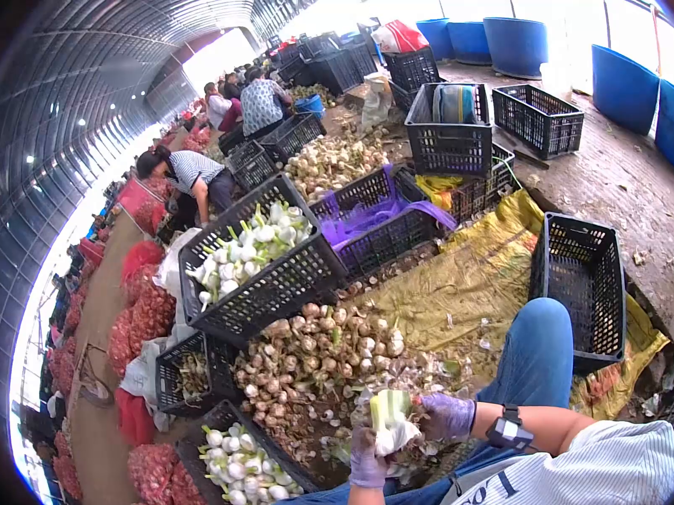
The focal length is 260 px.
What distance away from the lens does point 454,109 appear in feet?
2.43

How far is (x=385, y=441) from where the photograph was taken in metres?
0.30

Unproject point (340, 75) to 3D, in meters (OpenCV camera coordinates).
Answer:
(0.006, -1.955, 2.364)

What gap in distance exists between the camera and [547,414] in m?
0.23

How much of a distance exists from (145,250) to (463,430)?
2.80 meters

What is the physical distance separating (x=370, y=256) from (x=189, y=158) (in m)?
1.47

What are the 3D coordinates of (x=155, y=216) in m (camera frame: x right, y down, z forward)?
(-1.885, -0.378, 2.182)

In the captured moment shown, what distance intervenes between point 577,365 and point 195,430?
48.56 inches

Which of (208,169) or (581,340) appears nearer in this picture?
(581,340)

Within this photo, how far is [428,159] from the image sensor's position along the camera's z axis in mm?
864

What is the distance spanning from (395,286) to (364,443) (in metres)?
0.68

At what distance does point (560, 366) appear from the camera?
0.30 metres

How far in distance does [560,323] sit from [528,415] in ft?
0.64

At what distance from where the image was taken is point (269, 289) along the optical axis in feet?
2.14

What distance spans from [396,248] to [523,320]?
2.032ft

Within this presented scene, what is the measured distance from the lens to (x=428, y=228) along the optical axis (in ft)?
3.11

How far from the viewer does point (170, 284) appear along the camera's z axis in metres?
1.09

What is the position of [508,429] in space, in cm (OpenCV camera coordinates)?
(22.3, 23.4, 22.3)

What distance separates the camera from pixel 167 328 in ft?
4.65
